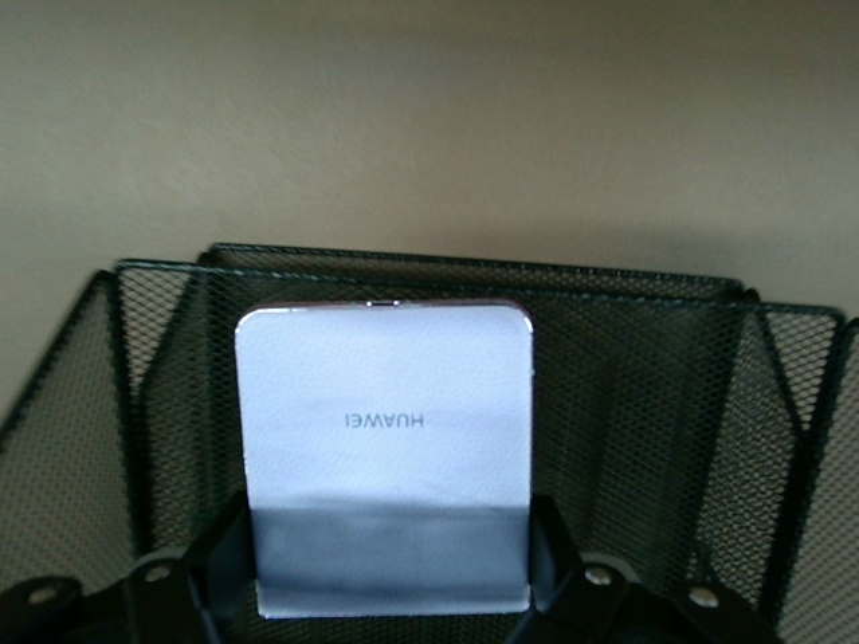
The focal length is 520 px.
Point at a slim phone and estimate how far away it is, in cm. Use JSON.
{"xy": [385, 409], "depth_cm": 13.4}
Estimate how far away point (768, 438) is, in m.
0.208
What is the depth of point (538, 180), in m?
0.225
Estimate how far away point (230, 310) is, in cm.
23.5
